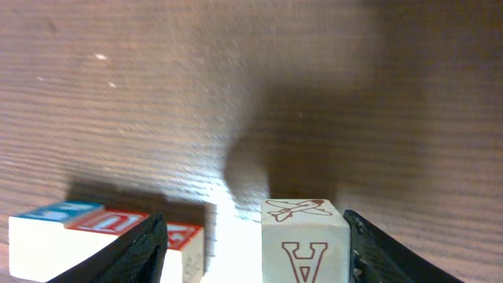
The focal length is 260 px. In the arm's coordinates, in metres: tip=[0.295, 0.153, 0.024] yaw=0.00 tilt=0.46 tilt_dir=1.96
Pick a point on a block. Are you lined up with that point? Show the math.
Block: pixel (306, 244)
Where the gripper would land: (262, 208)
Gap right in the picture ≈ 0.021 m
Gap up in the picture ≈ 0.000 m
Picture right, in the arm's axes = (cos(yaw), sin(yaw)) = (cos(0.00), sin(0.00)) = (1.000, 0.000)
Picture up, in the arm's axes = (-sin(yaw), cos(yaw)) = (0.000, 1.000)
Move = gap right · picture right + gap up · picture up = 0.021 · (1.000, 0.000) + 0.000 · (0.000, 1.000) = (0.021, 0.000) m
Target = tip + move = (0.295, 0.153) + (0.021, 0.000) = (0.316, 0.153) m
Distance to move = √(0.021² + 0.000²) = 0.021 m
Lined up (within 0.02 m)? 0.021 ≥ 0.02, so no
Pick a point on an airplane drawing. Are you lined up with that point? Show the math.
Airplane drawing: pixel (306, 207)
Where the gripper would land: (262, 208)
Gap right in the picture ≈ 0.021 m
Gap up in the picture ≈ 0.008 m
Picture right, in the arm's axes = (cos(yaw), sin(yaw)) = (cos(0.00), sin(0.00)) = (1.000, 0.000)
Picture up, in the arm's axes = (-sin(yaw), cos(yaw)) = (0.000, 1.000)
Move = gap right · picture right + gap up · picture up = 0.021 · (1.000, 0.000) + 0.008 · (0.000, 1.000) = (0.021, 0.008) m
Target = tip + move = (0.295, 0.153) + (0.021, 0.008) = (0.316, 0.161) m
Distance to move = √(0.021² + 0.008²) = 0.022 m
Lined up (within 0.02 m)? 0.022 ≥ 0.02, so no
